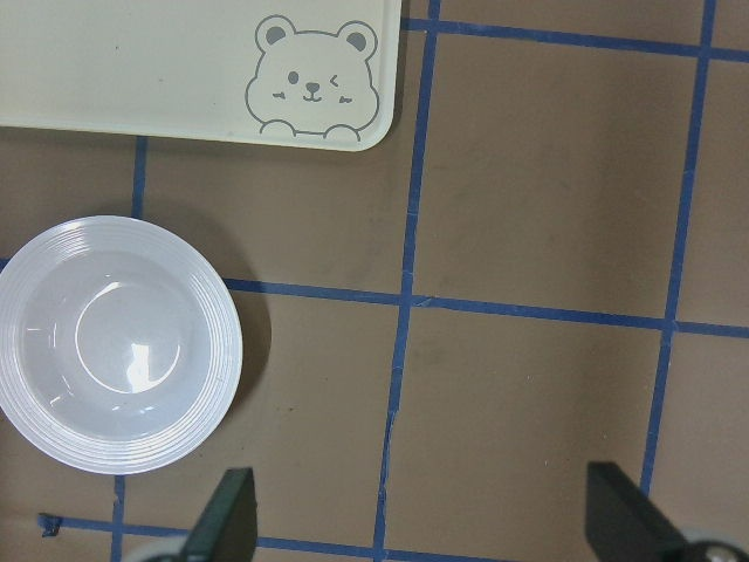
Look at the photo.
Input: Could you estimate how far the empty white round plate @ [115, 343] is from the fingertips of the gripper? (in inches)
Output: Roughly 16.2 inches.
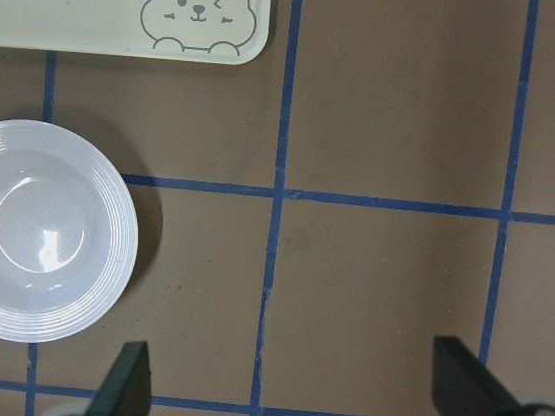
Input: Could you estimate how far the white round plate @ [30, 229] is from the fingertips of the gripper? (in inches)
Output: Roughly 16.1 inches.
